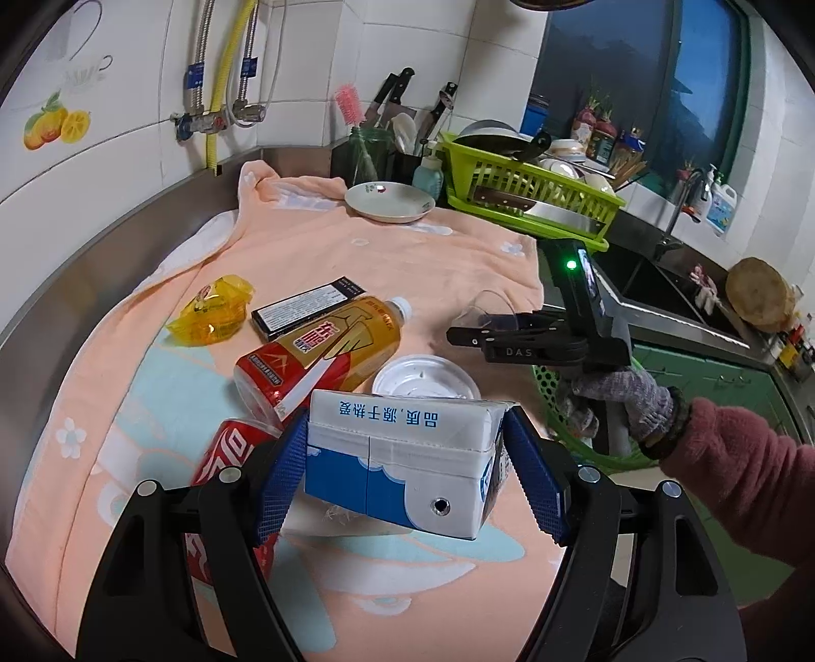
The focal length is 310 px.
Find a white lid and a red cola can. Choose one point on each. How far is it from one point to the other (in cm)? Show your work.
White lid: at (426, 377), depth ≈ 29.8 cm
Red cola can: at (229, 453), depth ≈ 15.2 cm
Offset across the image ≈ 12.4 cm
Depth offset = 29.8 − 15.2 = 14.6 cm
Distance = √(offset across the image² + depth offset²) = √(12.4² + 14.6²) = 19.2 cm
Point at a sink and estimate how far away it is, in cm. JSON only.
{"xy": [657, 285], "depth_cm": 71.1}
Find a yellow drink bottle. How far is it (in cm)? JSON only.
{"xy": [326, 352], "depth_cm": 22.9}
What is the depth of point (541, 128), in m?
0.73
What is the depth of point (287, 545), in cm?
16.8
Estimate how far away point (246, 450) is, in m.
0.16
